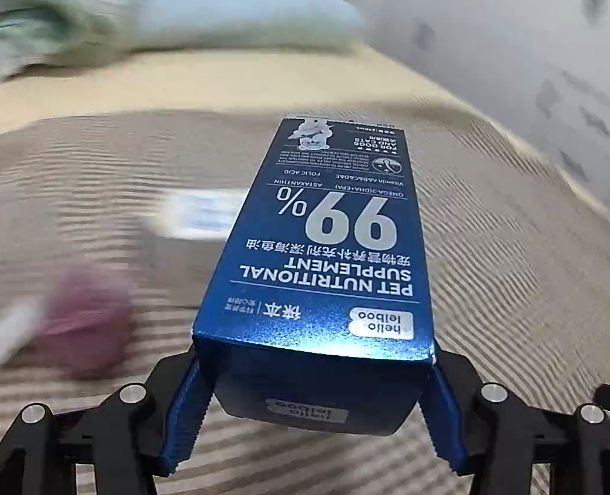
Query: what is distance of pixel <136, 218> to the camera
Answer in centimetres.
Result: 30.2 centimetres
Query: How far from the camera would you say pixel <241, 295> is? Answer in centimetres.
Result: 9.4 centimetres
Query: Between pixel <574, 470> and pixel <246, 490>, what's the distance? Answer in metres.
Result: 0.158 metres
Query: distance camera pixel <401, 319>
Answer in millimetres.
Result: 88 millimetres
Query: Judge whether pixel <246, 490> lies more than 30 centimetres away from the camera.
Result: No
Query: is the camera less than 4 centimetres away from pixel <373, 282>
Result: No
